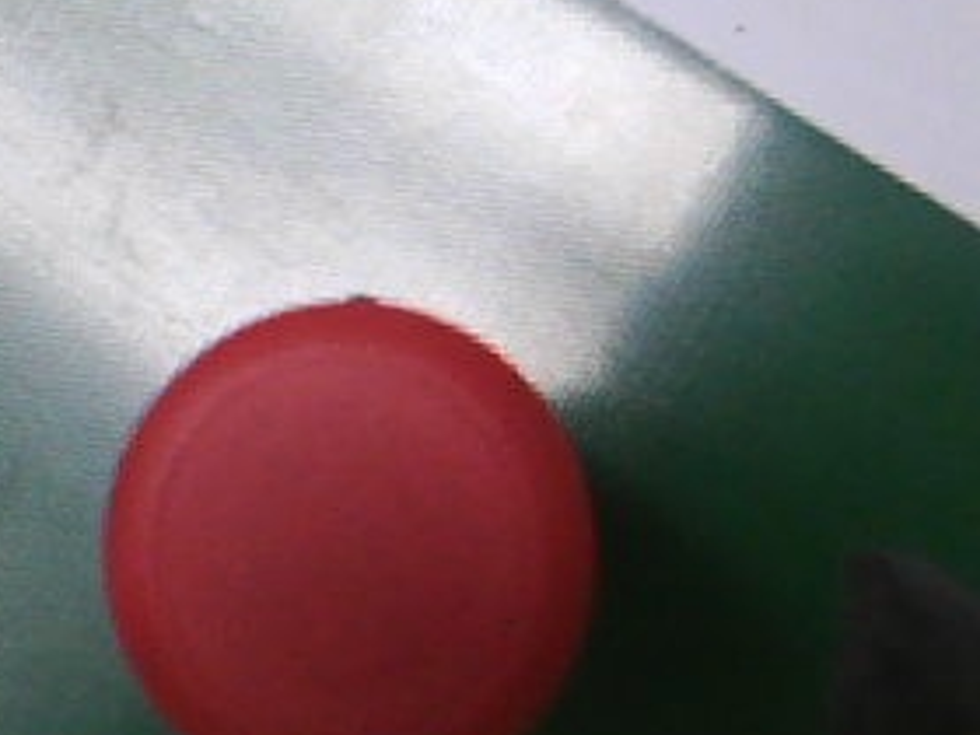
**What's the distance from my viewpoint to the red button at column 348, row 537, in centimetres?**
about 13.8 cm

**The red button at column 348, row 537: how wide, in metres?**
about 0.040 m

